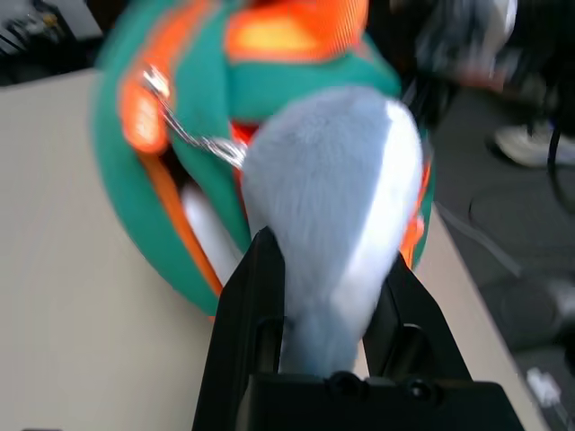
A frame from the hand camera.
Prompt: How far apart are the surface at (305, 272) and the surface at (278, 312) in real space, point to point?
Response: Just about 1.8 centimetres.

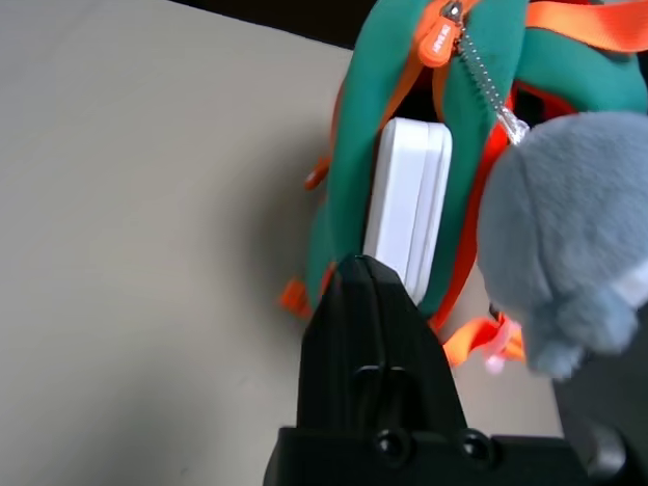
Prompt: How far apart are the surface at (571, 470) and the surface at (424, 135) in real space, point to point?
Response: Just about 12.6 centimetres.

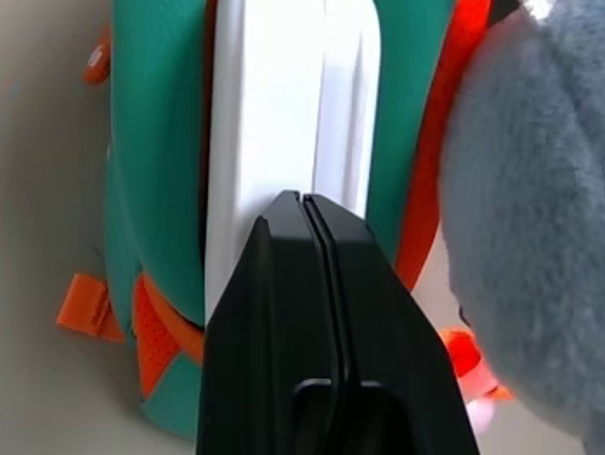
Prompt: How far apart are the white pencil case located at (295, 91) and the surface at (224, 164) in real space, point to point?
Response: Just about 2.0 centimetres.

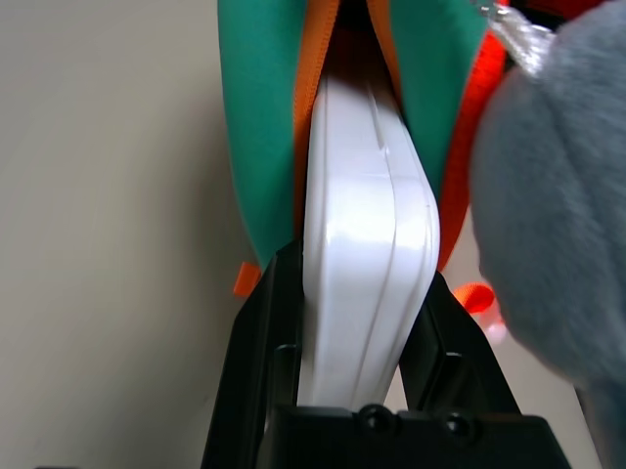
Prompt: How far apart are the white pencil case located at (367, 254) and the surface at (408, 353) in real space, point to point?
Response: Just about 3.4 centimetres.

